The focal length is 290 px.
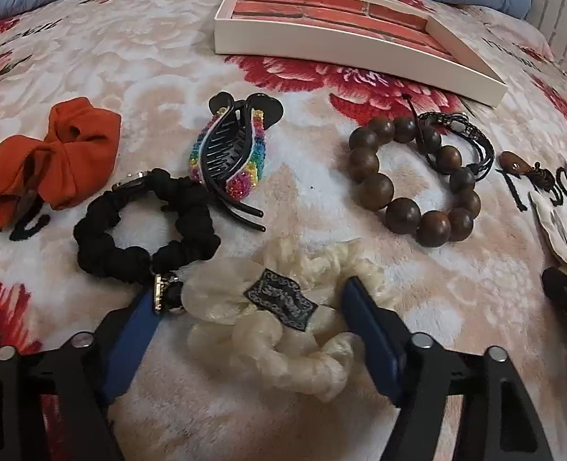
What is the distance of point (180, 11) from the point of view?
294 mm

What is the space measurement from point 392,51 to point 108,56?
278 mm

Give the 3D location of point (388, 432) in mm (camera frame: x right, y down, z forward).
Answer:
(44, 80, 89)

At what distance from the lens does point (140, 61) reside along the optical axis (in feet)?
0.685

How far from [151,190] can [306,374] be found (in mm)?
105

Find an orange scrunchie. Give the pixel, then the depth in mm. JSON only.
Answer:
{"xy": [49, 163], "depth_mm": 100}

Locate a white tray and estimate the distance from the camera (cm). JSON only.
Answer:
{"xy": [345, 36], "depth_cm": 20.5}

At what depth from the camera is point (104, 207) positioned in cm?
11.5

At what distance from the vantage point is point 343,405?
0.313 ft

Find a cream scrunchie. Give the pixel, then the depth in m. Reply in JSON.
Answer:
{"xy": [275, 332], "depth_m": 0.085}

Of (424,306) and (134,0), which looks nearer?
(424,306)

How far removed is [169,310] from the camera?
10.5 centimetres

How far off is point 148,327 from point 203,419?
4.1 cm

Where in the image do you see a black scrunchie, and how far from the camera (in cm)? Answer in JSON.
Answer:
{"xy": [143, 233], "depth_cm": 12.7}

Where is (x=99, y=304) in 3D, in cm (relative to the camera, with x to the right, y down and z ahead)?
(-7.8, 3.4, 10.4)

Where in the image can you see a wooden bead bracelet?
(411,182)

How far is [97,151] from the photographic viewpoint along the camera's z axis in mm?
121

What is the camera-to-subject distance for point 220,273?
11.1 cm

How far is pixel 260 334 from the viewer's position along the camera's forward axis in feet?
0.259

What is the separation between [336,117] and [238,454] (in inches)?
7.90

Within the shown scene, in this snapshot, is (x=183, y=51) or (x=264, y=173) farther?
(x=183, y=51)

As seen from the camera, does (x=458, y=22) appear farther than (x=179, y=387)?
Yes
